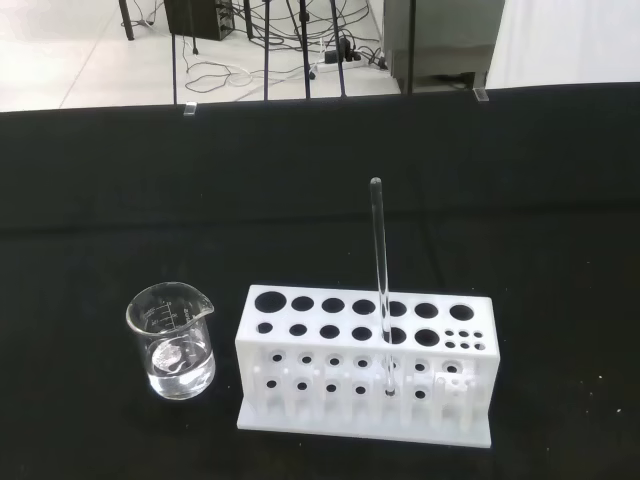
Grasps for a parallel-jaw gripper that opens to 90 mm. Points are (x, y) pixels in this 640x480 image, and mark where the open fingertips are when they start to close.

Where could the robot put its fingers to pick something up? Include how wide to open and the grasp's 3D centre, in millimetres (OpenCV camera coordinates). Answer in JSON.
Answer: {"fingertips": [[124, 342], [221, 312]], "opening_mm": 90, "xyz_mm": [-139, 81, 573]}

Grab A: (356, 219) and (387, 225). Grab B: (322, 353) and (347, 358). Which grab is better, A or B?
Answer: A

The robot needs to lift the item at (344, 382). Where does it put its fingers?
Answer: [[367, 225], [369, 203]]

